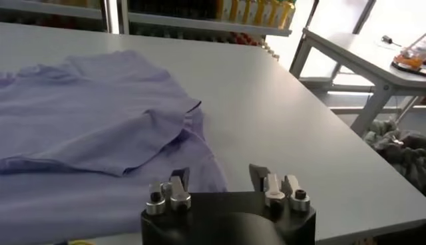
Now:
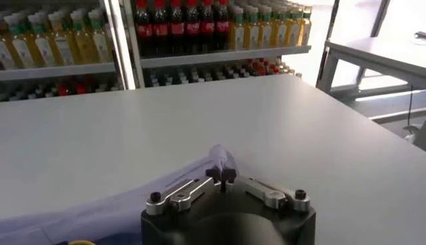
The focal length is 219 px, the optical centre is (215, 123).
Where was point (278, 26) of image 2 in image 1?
[264, 5]
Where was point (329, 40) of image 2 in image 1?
[308, 28]
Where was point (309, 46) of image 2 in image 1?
[290, 31]
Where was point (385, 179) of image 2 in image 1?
[296, 123]
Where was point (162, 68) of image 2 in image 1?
[149, 26]
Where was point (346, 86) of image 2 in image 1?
[321, 78]
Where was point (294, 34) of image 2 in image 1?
[278, 16]
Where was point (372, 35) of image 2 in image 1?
[354, 32]
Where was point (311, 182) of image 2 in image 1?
[244, 117]
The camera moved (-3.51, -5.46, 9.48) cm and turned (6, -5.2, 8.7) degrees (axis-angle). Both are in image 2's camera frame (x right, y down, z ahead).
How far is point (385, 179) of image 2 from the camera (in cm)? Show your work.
Same point in image 1: (296, 123)
Lens distortion: small
Corrected for the turn = (296, 123) rotated by (-6, 5.2, -8.7) degrees = (320, 132)
Parallax in x = 320 - 385 = -65 px
Pixels from centre = 320 - 215 = 105 px
Depth = (focal length · move right - pixels from centre · move ahead) / parallax = (219 · (-3.51) - 105 · 9.48) / (-65) = (-768.69 - 995.4) / (-65) = -1764.09 / (-65) = 27.1 cm
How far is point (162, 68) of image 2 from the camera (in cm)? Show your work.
Same point in image 1: (149, 26)
Lens distortion: small
Corrected for the turn = (149, 26) rotated by (-6, 5.2, -8.7) degrees = (161, 63)
Parallax in y = 63 - 68 = -5 px, too small to triangulate
Estimated depth ≈ 122.8 cm
